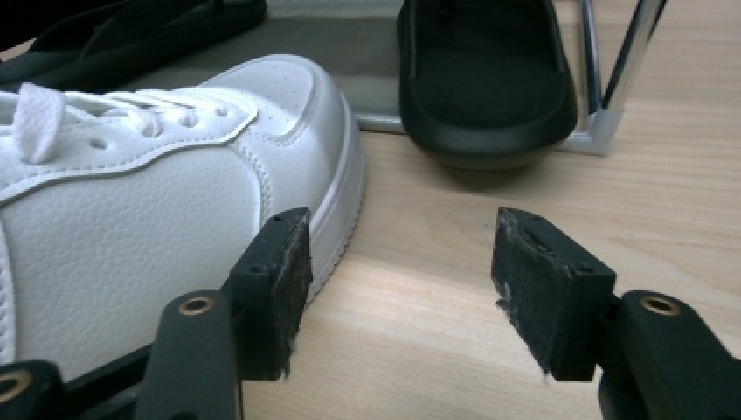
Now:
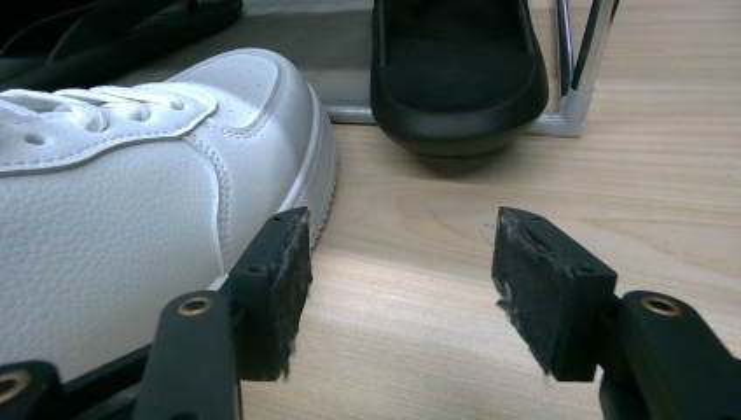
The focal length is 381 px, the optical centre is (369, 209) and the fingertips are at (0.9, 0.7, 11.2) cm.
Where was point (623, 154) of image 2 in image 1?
[650, 175]
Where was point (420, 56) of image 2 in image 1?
[449, 69]
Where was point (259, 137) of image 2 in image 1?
[297, 145]
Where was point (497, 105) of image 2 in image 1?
[528, 123]
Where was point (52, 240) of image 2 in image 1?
[114, 243]
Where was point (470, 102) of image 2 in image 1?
[501, 118]
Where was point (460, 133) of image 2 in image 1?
[490, 149]
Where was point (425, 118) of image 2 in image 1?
[456, 131]
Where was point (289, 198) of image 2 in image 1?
[323, 205]
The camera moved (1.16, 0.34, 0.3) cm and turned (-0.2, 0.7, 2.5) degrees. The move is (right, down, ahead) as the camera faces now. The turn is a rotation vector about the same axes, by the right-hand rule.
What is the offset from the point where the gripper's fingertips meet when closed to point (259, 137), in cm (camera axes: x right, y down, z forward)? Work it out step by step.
Match in image 1: (297, 145)
Lens distortion: small
Without the rotation = (297, 145) rotated by (0.2, -0.7, -2.5) degrees = (289, 147)
Parallax in x = 289 - 259 = 30 px
Pixels from centre = 289 - 369 = -80 px
Depth = (focal length * move right - pixels from centre * move ahead) / parallax = (381 * 1.16 - (-80) * 0.3) / 30 = (441.96 - (-24)) / 30 = 465.96 / 30 = 15.5 cm
Right of the camera = (x - centre x) * depth / focal length = (259 - 369) * 15.5 / 381 = -4.5 cm
Down from the camera = (y - centre y) * depth / focal length = (137 - 209) * 15.5 / 381 = -2.9 cm
Offset = (right, down, depth) - fingertips = (-4.5, -2.9, 15.5) - (0.9, 0.7, 11.2) = (-5.4, -3.6, 4.3) cm
Between the fingers? no
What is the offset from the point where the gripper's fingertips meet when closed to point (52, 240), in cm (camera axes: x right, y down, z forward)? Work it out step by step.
Match in image 1: (114, 243)
Lens distortion: small
Without the rotation = (114, 243) rotated by (0.2, -0.7, -2.5) degrees = (109, 253)
Parallax in x = 109 - 52 = 57 px
Pixels from centre = 109 - 369 = -260 px
Depth = (focal length * move right - pixels from centre * move ahead) / parallax = (381 * 1.16 - (-260) * 0.3) / 57 = (441.96 - (-78)) / 57 = 519.96 / 57 = 9.1 cm
Right of the camera = (x - centre x) * depth / focal length = (52 - 369) * 9.1 / 381 = -7.6 cm
Down from the camera = (y - centre y) * depth / focal length = (240 - 209) * 9.1 / 381 = 0.7 cm
Offset = (right, down, depth) - fingertips = (-7.6, 0.7, 9.1) - (0.9, 0.7, 11.2) = (-8.5, 0.0, -2.1) cm
Between the fingers? no
